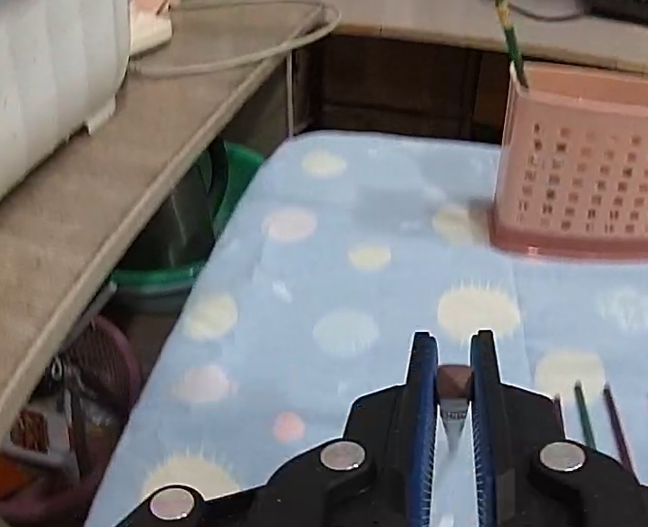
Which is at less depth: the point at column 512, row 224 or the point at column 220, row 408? point at column 220, row 408
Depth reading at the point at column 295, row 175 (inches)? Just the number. 21.5
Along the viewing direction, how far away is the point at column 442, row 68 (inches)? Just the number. 35.5
